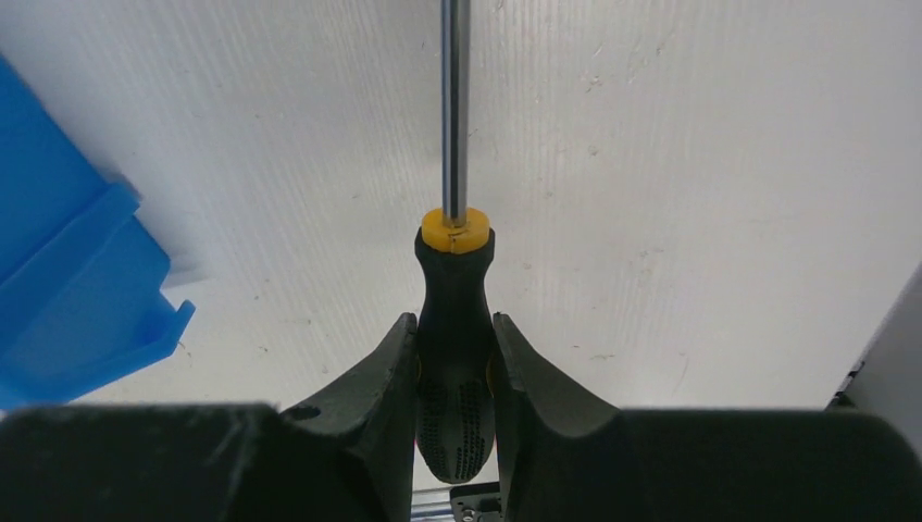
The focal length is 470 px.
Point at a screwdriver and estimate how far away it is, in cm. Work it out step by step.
Pixel: (453, 266)
Opposite edges: (415, 242), (494, 241)
Span in the image = sqrt((494 - 415)**2 + (242 - 241)**2) = 79 px
Physical span ~ 2.1 cm
Depth = focal length * physical span / span in the image = 470 * 2.1 / 79 = 12.5 cm
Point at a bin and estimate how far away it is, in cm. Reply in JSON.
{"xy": [76, 295], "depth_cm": 19.5}
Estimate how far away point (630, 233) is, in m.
0.271
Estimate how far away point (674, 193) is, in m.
0.256
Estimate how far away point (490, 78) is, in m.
0.213
